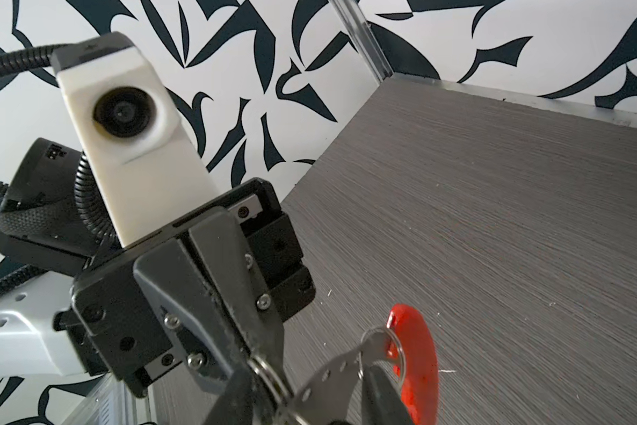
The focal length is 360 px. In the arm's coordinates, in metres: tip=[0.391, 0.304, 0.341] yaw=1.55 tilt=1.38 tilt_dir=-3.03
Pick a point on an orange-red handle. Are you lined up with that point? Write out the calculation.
Orange-red handle: pixel (422, 366)
Where the gripper would land if lowered straight down: (335, 401)
Offset right in the image ≈ 0.020 m
Offset up in the image ≈ 0.013 m
Image right, in the arm's axes = (cos(yaw), sin(yaw)) = (cos(1.55), sin(1.55)) = (0.021, 1.000)
Image up, in the arm's axes = (-sin(yaw), cos(yaw)) = (-1.000, 0.021)
Move = offset right * image right + offset up * image up = 0.020 * (0.021, 1.000) + 0.013 * (-1.000, 0.021) = (-0.013, 0.020) m
Target = tip + move = (0.391, 0.304) + (-0.013, 0.020) = (0.378, 0.324) m
Length of the move = sqrt((-0.013)^2 + 0.020^2) = 0.024 m
Lined up (within 0.02 m)? 0.024 >= 0.02, so no
